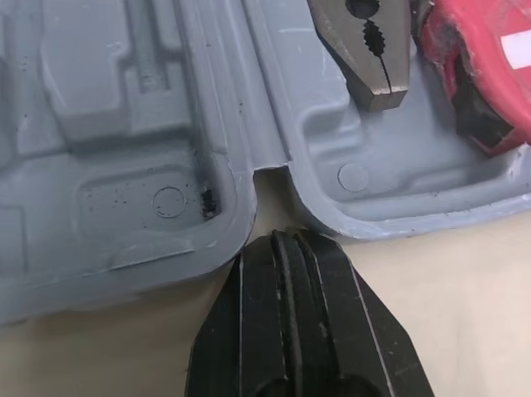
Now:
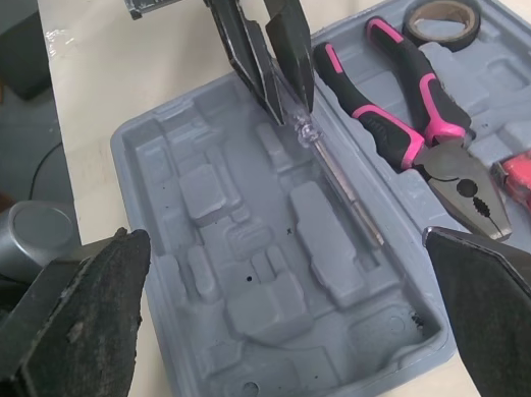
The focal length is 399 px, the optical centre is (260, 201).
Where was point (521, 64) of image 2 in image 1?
out of view
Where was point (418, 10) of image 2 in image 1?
out of view
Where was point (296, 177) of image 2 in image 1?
out of view
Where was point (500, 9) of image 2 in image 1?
out of view
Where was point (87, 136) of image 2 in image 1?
out of view
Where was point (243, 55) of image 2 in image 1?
out of view
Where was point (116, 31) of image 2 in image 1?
out of view
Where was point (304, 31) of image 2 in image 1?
out of view
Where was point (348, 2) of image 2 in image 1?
out of view
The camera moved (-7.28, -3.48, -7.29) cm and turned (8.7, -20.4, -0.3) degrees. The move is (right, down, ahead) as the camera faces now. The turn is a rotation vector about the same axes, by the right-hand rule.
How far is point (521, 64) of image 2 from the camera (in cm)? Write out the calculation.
Match in image 1: out of view, so can't triangulate
Depth ~ 22.5 cm
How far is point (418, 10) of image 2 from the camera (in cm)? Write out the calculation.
Match in image 1: out of view, so can't triangulate
Depth ~ 24.9 cm
